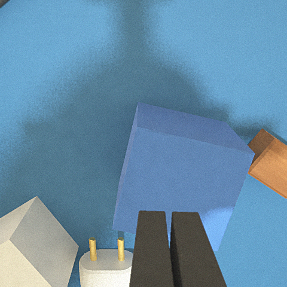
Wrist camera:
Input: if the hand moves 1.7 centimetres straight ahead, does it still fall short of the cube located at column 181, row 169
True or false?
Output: true
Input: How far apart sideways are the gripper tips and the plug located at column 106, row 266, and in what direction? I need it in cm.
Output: 3.2 centimetres to the left to line up with the plug located at column 106, row 266.
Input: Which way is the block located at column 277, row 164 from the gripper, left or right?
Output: Easy: right.
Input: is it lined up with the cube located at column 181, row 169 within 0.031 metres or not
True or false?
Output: true
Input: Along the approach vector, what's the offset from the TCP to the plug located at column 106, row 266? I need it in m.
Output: 0.072 metres.
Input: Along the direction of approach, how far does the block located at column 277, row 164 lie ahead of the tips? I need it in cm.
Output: Close to 7.0 centimetres.
